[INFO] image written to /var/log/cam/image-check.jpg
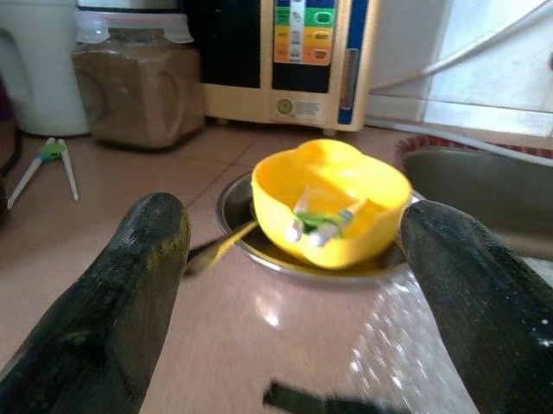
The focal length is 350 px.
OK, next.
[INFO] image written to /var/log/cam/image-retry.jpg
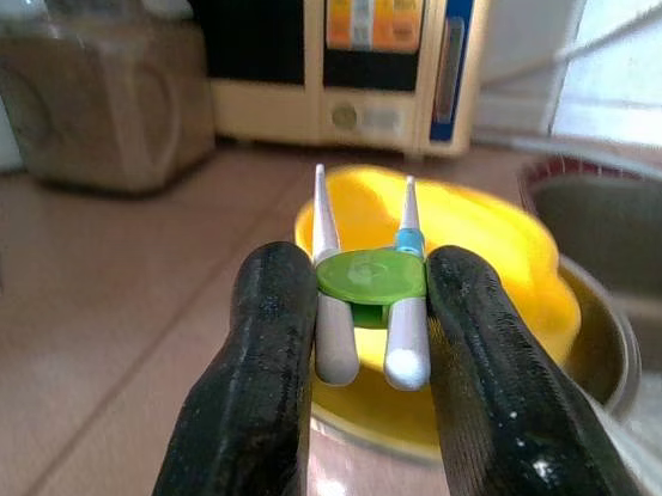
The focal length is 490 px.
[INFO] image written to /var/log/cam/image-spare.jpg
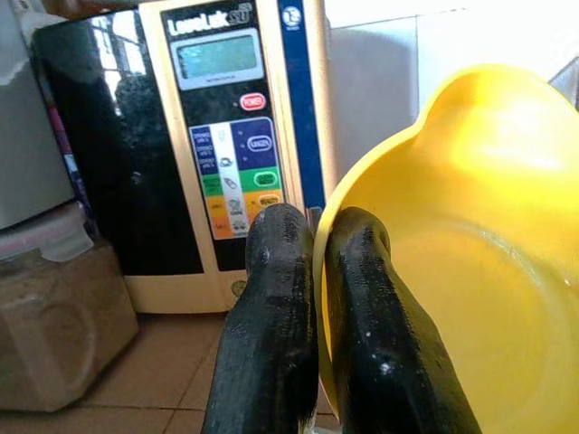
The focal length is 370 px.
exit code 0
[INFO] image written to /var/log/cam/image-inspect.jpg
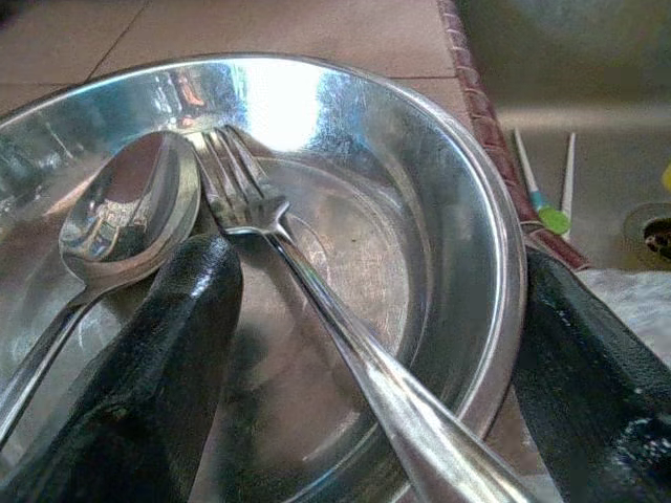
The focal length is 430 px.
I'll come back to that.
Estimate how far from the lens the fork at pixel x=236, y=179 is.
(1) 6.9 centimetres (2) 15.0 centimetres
2
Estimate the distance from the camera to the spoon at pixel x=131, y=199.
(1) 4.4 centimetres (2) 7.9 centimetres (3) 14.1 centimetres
3
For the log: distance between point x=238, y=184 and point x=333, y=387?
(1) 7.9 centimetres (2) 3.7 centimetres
1
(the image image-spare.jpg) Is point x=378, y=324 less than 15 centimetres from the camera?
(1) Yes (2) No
1
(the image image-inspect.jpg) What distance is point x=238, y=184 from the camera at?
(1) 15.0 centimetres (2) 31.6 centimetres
1
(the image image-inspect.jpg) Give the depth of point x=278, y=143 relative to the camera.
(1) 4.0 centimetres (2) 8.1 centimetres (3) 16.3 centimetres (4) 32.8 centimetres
3
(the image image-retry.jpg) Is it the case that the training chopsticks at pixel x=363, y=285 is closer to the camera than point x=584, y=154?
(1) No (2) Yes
2
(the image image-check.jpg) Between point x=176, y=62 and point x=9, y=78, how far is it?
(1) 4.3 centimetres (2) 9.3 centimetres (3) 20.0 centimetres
3
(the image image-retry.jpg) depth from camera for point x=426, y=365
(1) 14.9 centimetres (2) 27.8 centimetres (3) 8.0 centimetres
3
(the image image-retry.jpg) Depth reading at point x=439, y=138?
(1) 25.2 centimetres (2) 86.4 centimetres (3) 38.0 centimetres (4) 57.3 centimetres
3
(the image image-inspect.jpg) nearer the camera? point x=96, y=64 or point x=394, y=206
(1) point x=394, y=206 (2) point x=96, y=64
1
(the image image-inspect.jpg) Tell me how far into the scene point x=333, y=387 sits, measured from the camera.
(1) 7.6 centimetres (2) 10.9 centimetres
2
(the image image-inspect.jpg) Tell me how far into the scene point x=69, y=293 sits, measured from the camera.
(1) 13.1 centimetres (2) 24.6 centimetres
1
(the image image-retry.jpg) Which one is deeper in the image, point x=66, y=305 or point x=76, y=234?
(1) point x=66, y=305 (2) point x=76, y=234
2
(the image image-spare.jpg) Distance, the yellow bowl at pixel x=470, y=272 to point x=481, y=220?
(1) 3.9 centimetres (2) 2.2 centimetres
2
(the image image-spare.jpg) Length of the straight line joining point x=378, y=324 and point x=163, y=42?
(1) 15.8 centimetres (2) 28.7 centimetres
2
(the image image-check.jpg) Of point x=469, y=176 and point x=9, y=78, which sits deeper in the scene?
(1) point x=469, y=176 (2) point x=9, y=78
1
